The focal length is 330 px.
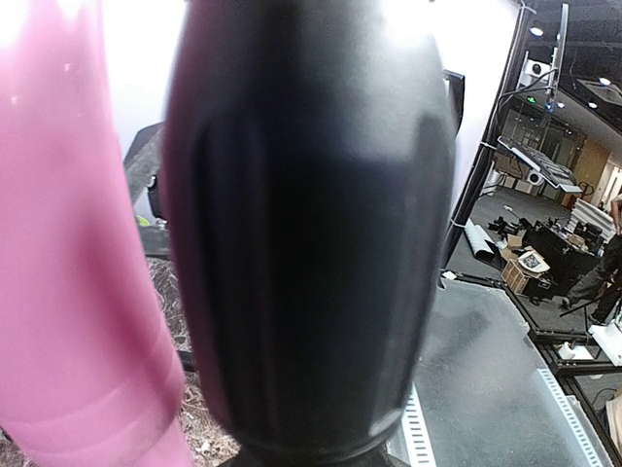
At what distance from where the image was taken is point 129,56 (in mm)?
596

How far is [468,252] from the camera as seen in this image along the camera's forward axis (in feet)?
10.40

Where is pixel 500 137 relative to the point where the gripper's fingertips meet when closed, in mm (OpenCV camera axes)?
(438, -271, 542)

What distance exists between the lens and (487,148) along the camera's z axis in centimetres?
65.9

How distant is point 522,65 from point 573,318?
3010 mm

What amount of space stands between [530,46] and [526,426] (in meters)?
0.76

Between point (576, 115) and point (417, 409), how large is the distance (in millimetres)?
6076

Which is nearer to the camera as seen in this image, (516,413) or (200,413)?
(200,413)

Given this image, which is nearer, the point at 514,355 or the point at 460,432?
the point at 460,432

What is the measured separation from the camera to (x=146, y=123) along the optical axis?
66.7cm

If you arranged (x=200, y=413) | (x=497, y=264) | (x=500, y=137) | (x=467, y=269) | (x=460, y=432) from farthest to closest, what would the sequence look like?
(x=497, y=264)
(x=467, y=269)
(x=500, y=137)
(x=460, y=432)
(x=200, y=413)

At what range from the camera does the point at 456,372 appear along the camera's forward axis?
0.52m

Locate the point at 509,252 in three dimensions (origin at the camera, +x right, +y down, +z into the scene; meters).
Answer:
(2.108, 0.178, 2.947)

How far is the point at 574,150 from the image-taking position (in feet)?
13.91

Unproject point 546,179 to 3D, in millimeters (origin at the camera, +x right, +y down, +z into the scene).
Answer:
(500, -113, 550)

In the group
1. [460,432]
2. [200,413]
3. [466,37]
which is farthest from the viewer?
[466,37]

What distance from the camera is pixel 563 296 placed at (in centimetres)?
275.7

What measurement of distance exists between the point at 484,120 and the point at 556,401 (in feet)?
2.04

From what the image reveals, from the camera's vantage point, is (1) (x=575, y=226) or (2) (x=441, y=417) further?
(1) (x=575, y=226)

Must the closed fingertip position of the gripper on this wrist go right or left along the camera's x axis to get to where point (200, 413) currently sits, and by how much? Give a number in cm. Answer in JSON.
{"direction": "left", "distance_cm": 12.9}

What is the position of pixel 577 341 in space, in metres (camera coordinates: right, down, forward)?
(0.738, 0.284, 0.650)

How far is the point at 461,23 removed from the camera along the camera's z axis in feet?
1.81

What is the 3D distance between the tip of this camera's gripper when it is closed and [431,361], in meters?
0.52

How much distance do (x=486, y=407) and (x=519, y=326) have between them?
337mm

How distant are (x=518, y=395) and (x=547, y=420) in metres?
0.08

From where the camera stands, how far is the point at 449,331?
0.62 metres

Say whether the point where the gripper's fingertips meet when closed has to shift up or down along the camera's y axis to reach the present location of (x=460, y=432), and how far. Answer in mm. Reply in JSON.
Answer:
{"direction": "down", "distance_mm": 238}
